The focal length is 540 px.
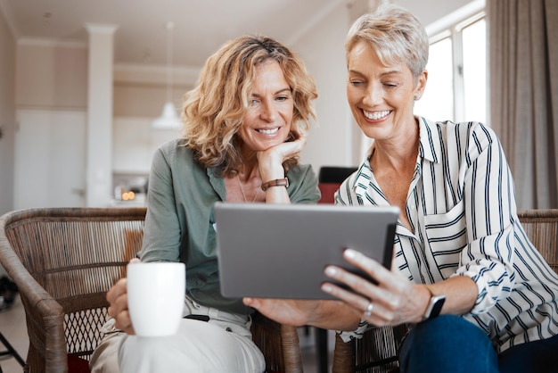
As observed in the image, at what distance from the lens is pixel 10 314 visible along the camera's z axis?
157 inches

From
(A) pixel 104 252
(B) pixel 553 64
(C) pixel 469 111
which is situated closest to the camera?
(A) pixel 104 252

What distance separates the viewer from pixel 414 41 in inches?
47.9

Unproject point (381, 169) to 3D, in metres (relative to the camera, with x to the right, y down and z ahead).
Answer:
(0.26, -0.04, 1.35)

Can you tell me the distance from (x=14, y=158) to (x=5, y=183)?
858 mm

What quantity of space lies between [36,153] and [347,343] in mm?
7053

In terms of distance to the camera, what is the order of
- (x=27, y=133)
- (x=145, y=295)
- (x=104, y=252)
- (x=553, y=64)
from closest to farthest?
(x=145, y=295)
(x=104, y=252)
(x=553, y=64)
(x=27, y=133)

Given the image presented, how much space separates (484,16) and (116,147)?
5987 millimetres

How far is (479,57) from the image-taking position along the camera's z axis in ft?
12.5

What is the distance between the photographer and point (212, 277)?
51.6 inches

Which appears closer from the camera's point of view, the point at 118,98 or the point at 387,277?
the point at 387,277

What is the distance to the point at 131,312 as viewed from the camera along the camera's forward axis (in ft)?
2.56

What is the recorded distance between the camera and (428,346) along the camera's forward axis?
82 cm

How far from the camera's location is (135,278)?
2.48ft

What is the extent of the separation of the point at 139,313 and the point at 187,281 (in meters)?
0.55

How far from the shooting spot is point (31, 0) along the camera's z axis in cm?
555

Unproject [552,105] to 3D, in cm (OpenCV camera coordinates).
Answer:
(140, -41, 275)

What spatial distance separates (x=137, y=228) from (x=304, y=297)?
0.77 meters

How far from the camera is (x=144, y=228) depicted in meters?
1.31

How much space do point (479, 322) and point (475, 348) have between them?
0.31m

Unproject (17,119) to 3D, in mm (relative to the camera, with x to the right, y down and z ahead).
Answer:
(-3479, -895, 7125)

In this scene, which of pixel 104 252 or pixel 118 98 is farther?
pixel 118 98

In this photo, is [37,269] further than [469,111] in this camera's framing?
No
